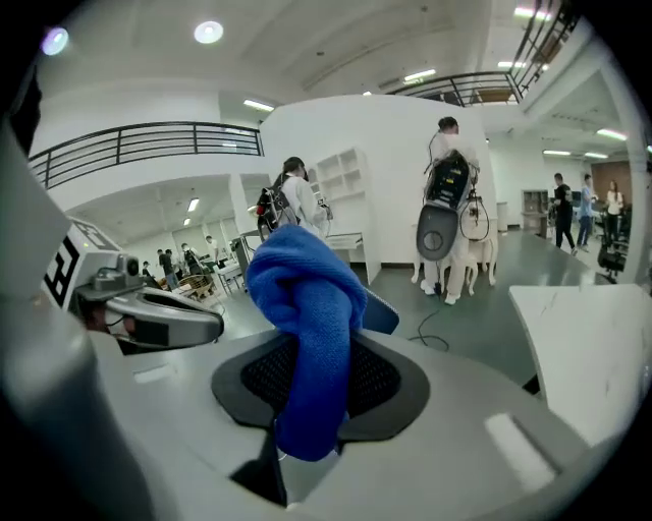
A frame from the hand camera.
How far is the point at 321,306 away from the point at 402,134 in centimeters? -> 242.8 centimeters
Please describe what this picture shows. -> A wide-angle view shows a twisted blue cloth held up close to the camera in a large white indoor space, with several people working in the background and railings on an upper level.
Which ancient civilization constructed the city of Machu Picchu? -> The Inca civilization
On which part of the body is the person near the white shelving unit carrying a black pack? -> The black pack is on the person's back.
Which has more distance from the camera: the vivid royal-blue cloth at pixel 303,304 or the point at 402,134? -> the point at 402,134
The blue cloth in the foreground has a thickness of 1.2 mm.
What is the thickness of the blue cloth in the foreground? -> The thickness of the blue cloth is 1.2 mm.
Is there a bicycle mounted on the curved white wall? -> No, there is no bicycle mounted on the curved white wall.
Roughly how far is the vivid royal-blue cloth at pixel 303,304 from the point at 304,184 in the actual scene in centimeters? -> 118.0 centimeters
